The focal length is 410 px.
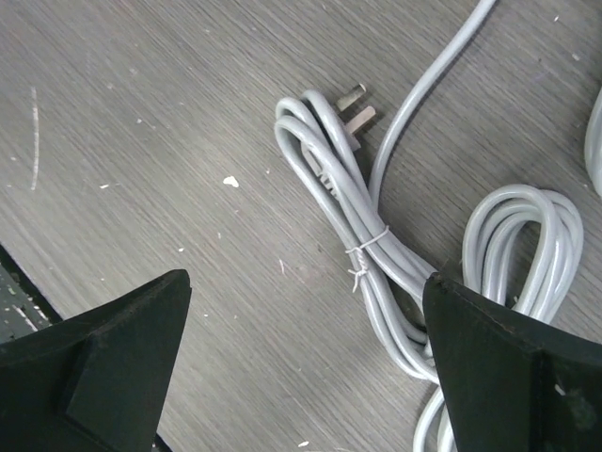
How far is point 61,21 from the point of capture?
299 millimetres

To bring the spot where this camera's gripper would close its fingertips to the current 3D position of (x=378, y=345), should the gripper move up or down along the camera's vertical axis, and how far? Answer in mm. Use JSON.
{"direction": "down", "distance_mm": 54}

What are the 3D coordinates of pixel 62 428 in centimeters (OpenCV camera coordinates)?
(-4.5, 3.8, 7.7)

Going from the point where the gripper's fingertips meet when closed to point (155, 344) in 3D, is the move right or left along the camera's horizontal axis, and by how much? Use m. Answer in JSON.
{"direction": "left", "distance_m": 0.043}

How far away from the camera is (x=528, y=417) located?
7.5cm

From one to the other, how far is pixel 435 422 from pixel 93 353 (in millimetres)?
219

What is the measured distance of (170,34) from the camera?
271mm

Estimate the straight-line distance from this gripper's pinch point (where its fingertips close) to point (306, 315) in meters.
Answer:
0.120

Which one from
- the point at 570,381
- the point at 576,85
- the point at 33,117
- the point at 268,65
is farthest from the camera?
the point at 33,117

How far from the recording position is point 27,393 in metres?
0.067

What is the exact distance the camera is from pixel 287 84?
24.9 centimetres

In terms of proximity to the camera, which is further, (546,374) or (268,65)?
(268,65)

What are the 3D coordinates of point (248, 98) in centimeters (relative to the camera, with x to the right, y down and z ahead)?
(-3.3, -8.0, 25.8)

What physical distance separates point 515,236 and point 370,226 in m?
0.078

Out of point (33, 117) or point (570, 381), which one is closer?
point (570, 381)

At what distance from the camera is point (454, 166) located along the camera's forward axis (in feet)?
0.731

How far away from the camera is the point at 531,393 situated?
74 mm

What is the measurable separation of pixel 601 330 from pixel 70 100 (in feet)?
1.231

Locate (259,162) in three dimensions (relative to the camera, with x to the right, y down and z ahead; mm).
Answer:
(-26, -40, 261)

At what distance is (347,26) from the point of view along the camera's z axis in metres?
0.233

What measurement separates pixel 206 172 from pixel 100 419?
20.2 centimetres

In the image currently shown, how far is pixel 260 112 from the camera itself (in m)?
0.257

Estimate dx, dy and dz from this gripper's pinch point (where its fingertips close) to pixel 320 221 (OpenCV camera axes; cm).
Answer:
(1.1, -2.2, 10.3)

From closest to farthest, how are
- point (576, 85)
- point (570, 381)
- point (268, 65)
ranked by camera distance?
point (570, 381) < point (576, 85) < point (268, 65)

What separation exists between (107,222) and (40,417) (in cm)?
25.9

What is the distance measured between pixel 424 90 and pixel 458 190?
0.189 ft

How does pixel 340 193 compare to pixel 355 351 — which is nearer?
pixel 340 193
